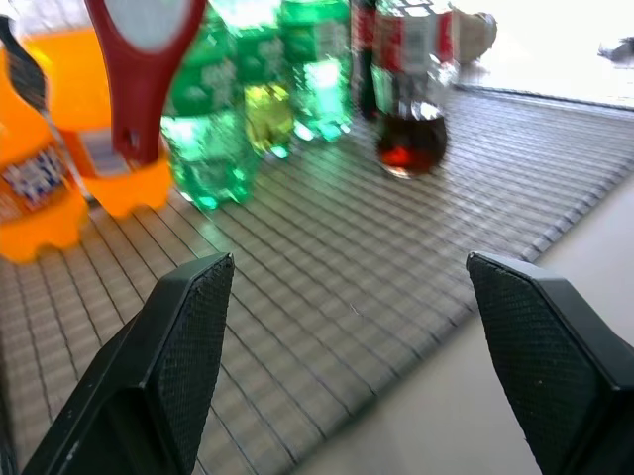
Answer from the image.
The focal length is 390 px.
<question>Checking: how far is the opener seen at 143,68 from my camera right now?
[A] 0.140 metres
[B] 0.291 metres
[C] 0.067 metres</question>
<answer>A</answer>
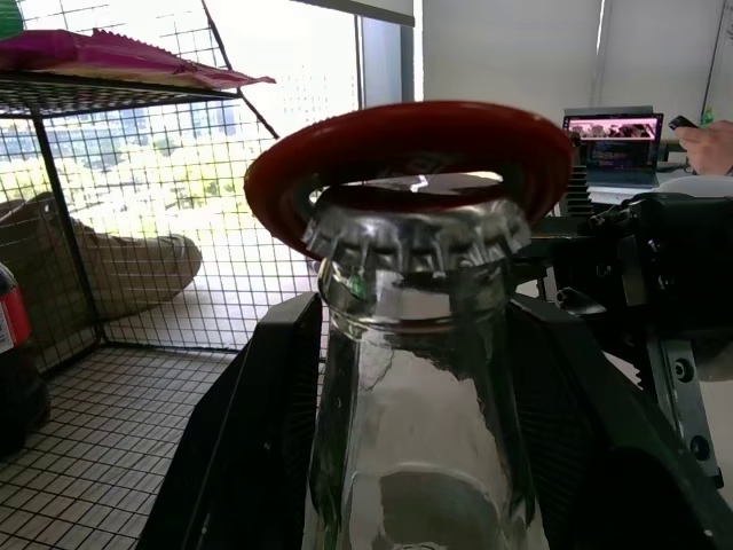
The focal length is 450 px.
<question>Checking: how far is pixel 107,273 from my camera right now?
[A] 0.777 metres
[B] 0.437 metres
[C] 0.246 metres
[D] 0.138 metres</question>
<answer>B</answer>
